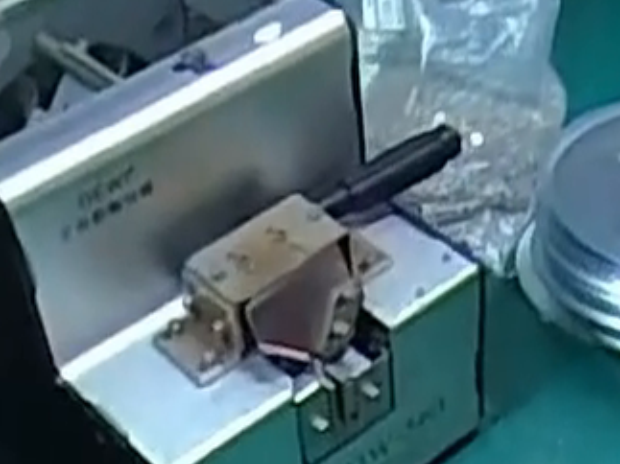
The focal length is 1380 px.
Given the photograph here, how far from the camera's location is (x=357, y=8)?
1.960 feet

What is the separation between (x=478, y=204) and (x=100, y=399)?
21.1 cm

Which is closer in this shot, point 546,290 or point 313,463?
point 313,463

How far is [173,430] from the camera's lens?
389 millimetres

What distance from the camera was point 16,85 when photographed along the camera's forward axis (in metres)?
0.46

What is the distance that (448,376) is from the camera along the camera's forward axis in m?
0.45

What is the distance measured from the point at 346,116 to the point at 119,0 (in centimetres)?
8.7

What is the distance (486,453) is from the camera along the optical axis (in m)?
0.47

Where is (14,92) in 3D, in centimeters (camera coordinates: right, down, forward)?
(-9.8, -4.6, 46.4)

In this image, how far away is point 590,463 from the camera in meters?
0.47

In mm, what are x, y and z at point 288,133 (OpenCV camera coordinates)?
(-6, -30, 423)

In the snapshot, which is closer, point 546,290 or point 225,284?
point 225,284

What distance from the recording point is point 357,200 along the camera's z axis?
43.9 cm

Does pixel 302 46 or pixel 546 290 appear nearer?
pixel 302 46

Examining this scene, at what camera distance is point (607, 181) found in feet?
1.61

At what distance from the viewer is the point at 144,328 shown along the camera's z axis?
1.342 ft

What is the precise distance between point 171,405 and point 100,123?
0.269 ft

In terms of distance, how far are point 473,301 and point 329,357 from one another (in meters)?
0.05

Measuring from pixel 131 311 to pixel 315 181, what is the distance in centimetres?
7.2

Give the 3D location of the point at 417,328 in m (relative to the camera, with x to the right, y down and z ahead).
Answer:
(0.033, 0.030, 0.420)

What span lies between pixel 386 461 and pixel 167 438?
88 millimetres
